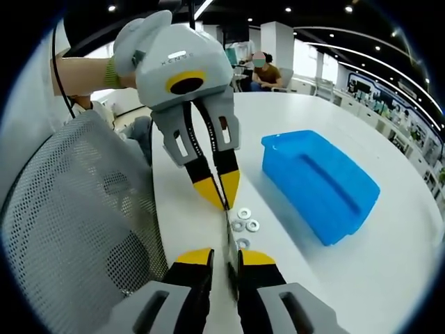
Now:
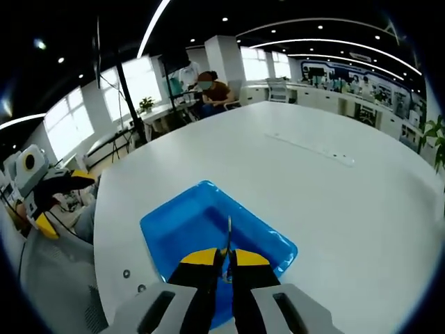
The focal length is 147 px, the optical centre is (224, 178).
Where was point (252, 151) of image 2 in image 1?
[321, 130]
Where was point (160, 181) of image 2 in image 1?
[243, 125]
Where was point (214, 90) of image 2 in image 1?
[265, 71]
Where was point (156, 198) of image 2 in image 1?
[243, 136]
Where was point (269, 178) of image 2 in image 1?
hidden
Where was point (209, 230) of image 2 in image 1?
[308, 170]
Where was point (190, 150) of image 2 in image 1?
[265, 111]
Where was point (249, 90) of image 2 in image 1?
[296, 82]
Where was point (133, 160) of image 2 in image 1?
hidden
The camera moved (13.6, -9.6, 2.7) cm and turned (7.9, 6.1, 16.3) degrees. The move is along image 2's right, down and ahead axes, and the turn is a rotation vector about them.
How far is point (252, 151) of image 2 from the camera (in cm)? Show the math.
In image 1: (321, 130)
Lens distortion: too large to triangulate
Estimated depth ≈ 38.5 cm
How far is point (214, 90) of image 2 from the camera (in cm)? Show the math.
In image 1: (265, 71)
Lens distortion: too large to triangulate
Estimated depth ≈ 179.3 cm
